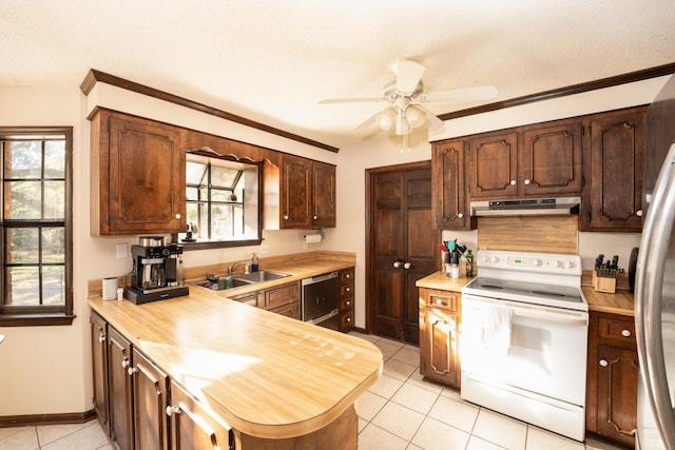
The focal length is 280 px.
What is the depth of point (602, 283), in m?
2.115
